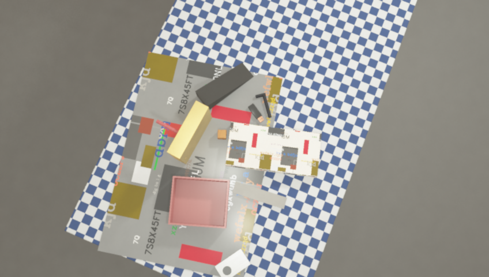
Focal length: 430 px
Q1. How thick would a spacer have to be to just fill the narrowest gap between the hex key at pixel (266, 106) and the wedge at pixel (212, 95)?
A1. 41 millimeters

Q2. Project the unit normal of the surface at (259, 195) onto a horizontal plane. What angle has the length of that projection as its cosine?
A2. 90 degrees

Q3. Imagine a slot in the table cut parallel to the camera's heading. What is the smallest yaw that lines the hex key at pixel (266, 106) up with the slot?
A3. 16 degrees

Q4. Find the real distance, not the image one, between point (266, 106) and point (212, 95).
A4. 138 millimeters

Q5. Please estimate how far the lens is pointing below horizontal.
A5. 80 degrees

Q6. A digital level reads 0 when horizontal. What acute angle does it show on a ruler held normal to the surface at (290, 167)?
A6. 90 degrees

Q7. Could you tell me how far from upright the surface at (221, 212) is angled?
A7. 90 degrees

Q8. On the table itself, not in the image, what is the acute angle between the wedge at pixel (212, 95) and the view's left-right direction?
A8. 38 degrees

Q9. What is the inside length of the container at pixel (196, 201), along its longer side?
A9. 125 millimeters

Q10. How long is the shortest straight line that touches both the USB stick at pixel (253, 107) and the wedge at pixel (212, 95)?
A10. 54 millimeters

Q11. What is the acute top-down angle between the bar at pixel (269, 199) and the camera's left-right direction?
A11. 18 degrees

